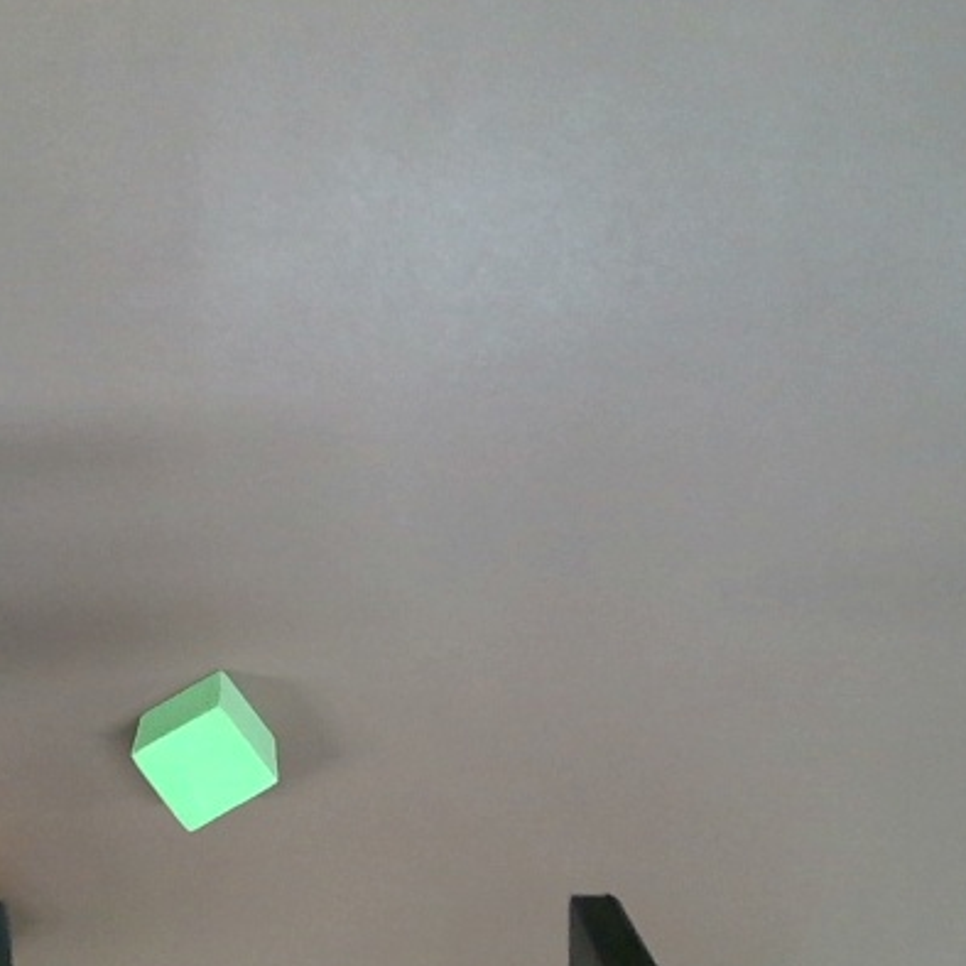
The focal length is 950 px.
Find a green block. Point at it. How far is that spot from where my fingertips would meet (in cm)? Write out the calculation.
Where the fingertips would meet: pixel (294, 910), depth ≈ 16.4 cm
Green block: pixel (199, 746), depth ≈ 53.4 cm
Forward = object depth − fingertip depth = 53.4 − 16.4 = 37.0 cm
Right of the fingertips ≈ -7.7 cm
Down from the fingertips ≈ 4.2 cm
Straight-line distance = √(forward² + right² + down²) = √(37.0² + (-7.7)² + 4.2²) = 38.0 cm
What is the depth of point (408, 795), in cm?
62.1
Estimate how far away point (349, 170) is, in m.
0.52
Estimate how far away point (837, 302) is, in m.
0.57
